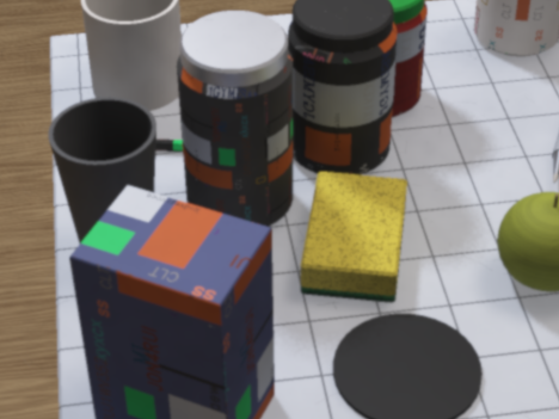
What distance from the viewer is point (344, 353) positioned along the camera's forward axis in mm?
836

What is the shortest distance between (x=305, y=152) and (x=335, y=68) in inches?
3.40

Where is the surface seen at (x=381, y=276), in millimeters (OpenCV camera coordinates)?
(68, 44, 858)

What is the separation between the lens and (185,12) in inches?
89.14

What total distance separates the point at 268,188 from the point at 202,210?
17.3cm

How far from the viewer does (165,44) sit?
1004 mm

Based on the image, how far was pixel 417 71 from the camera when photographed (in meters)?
1.00

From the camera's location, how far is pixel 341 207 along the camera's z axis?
905mm

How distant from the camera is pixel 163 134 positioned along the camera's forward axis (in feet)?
3.32

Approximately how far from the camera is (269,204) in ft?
2.98

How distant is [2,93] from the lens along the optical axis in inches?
82.38

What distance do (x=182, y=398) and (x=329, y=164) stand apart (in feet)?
0.89

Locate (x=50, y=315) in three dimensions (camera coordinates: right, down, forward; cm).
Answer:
(-30.6, 14.2, 172.3)

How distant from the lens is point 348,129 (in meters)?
0.93

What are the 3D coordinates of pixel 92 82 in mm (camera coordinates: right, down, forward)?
(-152, -103, 1044)
